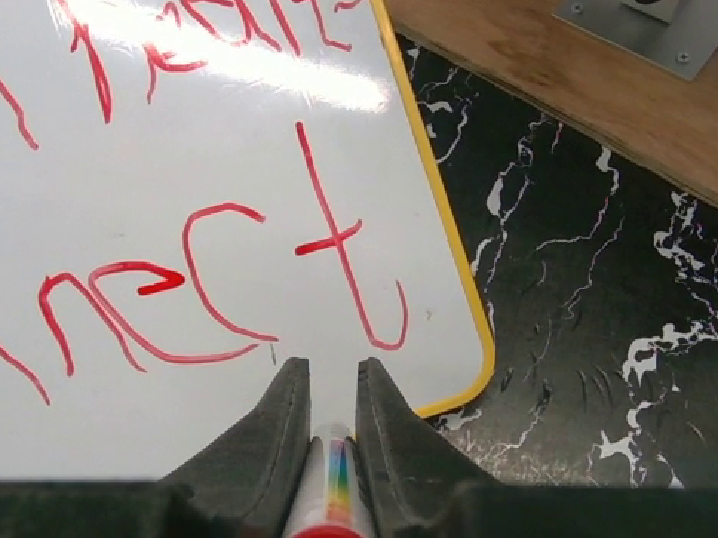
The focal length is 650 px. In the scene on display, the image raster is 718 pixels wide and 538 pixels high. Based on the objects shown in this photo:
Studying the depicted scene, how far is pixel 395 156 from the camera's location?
30.1cm

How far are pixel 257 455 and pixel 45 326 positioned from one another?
25.4 cm

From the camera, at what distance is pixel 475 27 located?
440 mm

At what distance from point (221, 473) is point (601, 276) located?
33.1cm

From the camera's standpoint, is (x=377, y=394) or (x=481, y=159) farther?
(x=481, y=159)

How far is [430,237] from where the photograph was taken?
307 mm

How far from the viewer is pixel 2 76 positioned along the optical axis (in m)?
0.285

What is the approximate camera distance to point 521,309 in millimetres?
369

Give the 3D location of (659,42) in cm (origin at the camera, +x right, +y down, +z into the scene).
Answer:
(19.0, -14.4, 41.5)

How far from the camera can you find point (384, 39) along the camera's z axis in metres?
0.293

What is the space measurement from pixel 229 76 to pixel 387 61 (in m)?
0.072

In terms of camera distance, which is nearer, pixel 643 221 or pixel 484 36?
pixel 643 221

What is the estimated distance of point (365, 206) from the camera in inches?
11.95

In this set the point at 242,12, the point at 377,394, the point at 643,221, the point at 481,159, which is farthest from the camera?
the point at 481,159

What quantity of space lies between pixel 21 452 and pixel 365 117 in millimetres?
233

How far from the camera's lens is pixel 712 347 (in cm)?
34.8

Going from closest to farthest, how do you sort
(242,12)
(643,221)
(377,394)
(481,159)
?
(377,394) < (242,12) < (643,221) < (481,159)

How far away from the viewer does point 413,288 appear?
31.0 cm

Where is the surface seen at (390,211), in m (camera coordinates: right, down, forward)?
(0.015, -0.027, 0.304)

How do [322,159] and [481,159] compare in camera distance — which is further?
[481,159]

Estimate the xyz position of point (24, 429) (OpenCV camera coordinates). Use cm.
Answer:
(-16.4, 7.8, 30.6)

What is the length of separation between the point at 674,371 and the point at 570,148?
148 mm

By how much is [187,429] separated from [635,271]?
0.854 ft
